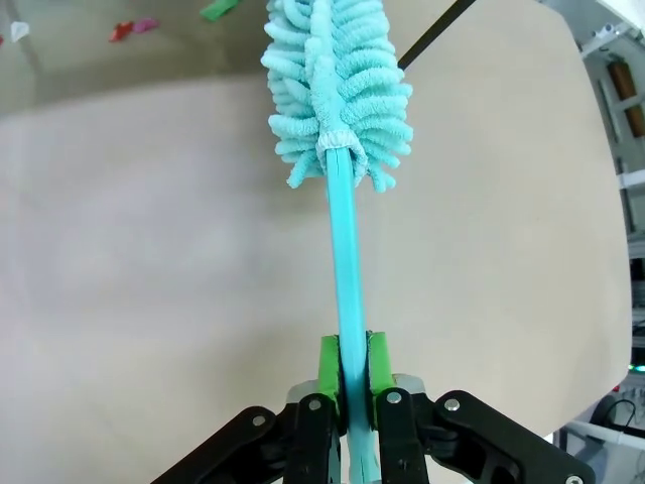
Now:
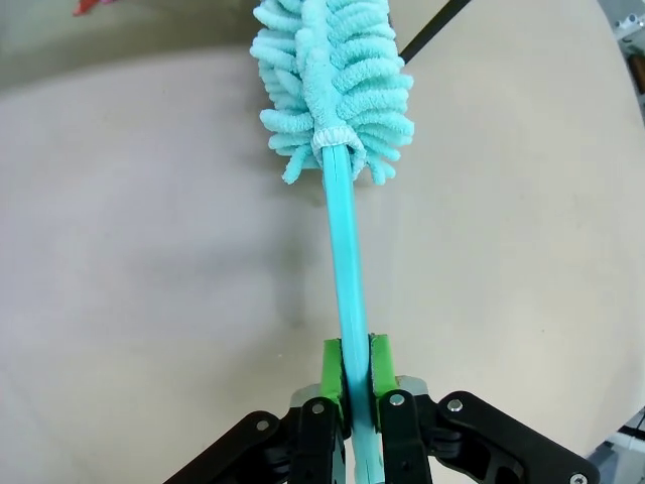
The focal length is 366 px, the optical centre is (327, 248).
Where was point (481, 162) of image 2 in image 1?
[446, 164]
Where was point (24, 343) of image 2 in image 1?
[76, 326]
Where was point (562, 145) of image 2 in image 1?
[520, 145]
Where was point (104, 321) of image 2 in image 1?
[149, 302]
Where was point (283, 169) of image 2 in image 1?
[288, 175]
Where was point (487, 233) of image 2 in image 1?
[455, 221]
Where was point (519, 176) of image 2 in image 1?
[481, 174]
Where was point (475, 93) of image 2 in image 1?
[439, 107]
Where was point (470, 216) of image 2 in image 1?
[439, 207]
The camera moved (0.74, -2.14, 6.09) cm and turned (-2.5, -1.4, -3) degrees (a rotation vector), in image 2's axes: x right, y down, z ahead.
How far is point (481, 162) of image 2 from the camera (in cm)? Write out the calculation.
In image 1: (446, 164)
Lens distortion: too large to triangulate
Depth by eye ≈ 25.6 cm
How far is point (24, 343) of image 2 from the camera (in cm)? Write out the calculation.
In image 1: (76, 326)
Lens distortion: too large to triangulate
Depth by eye ≈ 16.7 cm
